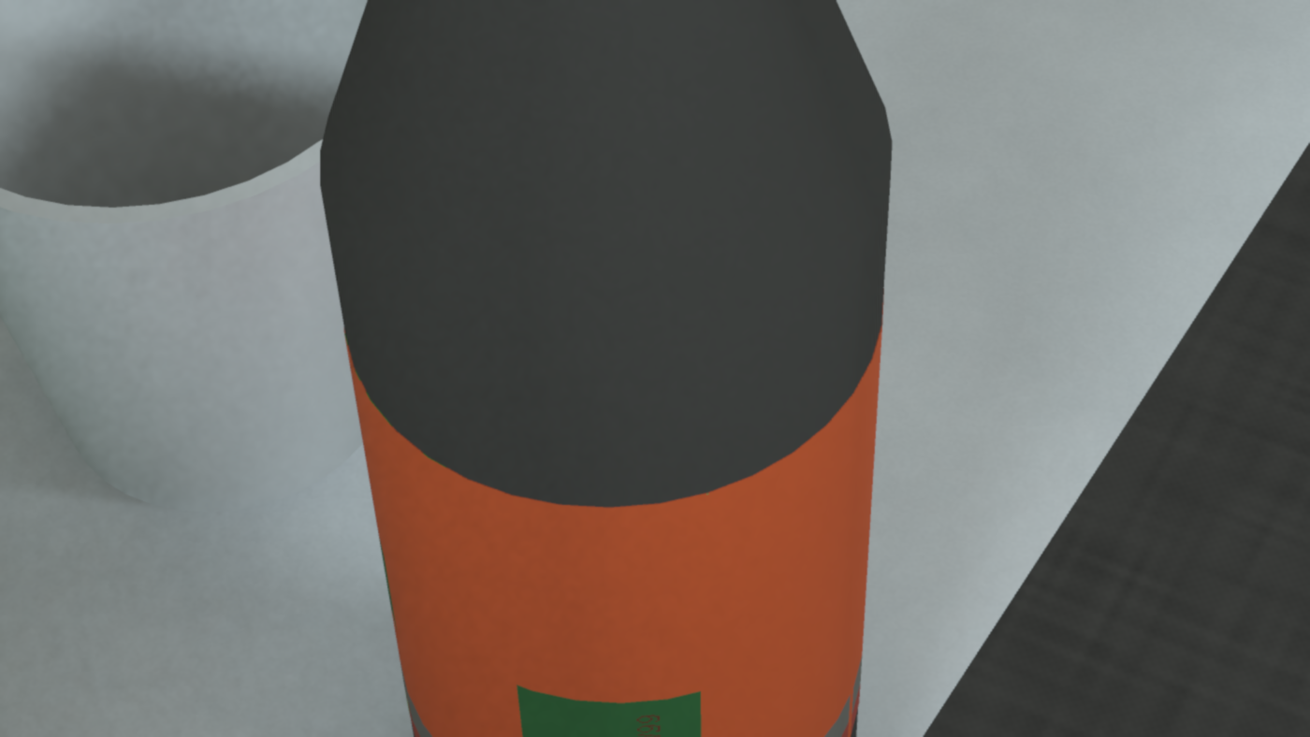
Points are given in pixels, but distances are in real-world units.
Question: Judging from the image, how far is the spot at (x=729, y=562) from the spot at (x=870, y=574)? Reply in plain English.
Answer: Measured point to point, the spot at (x=729, y=562) and the spot at (x=870, y=574) are 12.6 cm apart.

Question: What depth would a depth sensor at the camera report for the spot at (x=797, y=151)? Reply in plain English.
Answer: From the look of it, the spot at (x=797, y=151) is 26.0 cm from the camera.

Question: Find the depth of the spot at (x=729, y=562). Reply in plain English.
Answer: In camera coordinates, the spot at (x=729, y=562) has a depth of 29.1 cm.

